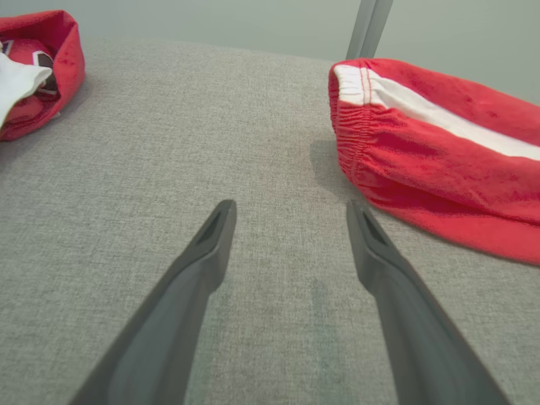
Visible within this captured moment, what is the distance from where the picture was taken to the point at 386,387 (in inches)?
4.53

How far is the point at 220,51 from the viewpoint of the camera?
323 millimetres

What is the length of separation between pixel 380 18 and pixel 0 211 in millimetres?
708

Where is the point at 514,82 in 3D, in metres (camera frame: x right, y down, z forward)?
(0.635, -0.311, 0.654)

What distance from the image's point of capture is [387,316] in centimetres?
7.1

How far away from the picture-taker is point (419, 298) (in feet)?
0.21

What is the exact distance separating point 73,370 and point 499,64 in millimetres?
922

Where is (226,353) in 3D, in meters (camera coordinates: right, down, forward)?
(-0.018, 0.064, 0.119)

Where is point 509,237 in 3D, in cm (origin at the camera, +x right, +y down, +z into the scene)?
(14.2, 2.1, 15.4)

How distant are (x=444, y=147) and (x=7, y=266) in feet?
0.73

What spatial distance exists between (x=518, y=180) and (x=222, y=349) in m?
0.18

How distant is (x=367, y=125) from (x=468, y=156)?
0.06 metres

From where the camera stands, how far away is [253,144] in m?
0.20

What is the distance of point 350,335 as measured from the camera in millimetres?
126

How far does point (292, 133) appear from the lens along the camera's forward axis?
212 mm

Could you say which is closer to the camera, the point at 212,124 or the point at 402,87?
the point at 402,87

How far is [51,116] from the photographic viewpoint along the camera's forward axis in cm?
19.5

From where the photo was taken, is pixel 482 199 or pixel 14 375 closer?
pixel 14 375

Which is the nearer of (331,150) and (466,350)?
(466,350)

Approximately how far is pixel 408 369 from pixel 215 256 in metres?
0.06

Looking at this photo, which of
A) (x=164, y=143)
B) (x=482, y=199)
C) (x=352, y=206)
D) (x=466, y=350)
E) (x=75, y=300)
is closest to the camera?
(x=466, y=350)

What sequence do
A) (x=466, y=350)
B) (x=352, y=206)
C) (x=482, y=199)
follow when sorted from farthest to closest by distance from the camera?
(x=482, y=199) → (x=352, y=206) → (x=466, y=350)

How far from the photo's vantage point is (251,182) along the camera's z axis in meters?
0.18
